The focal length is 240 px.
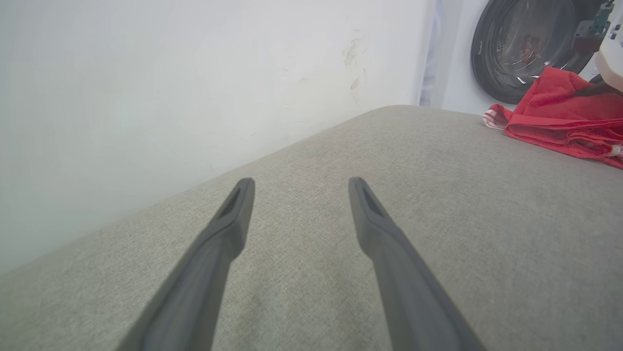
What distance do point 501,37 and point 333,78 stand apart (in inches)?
26.20

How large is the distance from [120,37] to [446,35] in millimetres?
1019

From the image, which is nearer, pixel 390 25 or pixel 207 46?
pixel 207 46

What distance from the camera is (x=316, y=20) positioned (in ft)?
1.848

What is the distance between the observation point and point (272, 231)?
0.209m

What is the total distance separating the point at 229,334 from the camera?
0.448 feet

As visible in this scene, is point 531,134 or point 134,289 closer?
point 134,289

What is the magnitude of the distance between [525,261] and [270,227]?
0.199m

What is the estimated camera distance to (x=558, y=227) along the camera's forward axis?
194 millimetres

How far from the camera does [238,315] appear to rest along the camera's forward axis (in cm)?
14.6

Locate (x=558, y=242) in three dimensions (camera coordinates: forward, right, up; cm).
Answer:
(18.1, 19.8, -6.1)

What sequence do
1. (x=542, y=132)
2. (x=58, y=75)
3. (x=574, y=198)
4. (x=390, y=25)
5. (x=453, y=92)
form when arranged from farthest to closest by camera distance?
1. (x=453, y=92)
2. (x=390, y=25)
3. (x=542, y=132)
4. (x=58, y=75)
5. (x=574, y=198)

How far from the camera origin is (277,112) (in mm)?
563

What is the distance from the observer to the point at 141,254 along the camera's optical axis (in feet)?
0.657

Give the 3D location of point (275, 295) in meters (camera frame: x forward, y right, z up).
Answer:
(0.156, -0.023, -0.085)

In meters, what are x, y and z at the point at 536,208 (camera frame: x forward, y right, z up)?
(0.216, 0.211, -0.040)

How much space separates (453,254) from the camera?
0.575 feet

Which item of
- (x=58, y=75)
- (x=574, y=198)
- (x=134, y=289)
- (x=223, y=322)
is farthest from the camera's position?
(x=58, y=75)

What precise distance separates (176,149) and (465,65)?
1.012 metres

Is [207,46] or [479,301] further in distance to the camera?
[207,46]

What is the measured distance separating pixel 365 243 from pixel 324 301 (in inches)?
3.60

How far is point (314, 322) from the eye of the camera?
140mm

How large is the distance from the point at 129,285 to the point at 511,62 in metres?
1.172
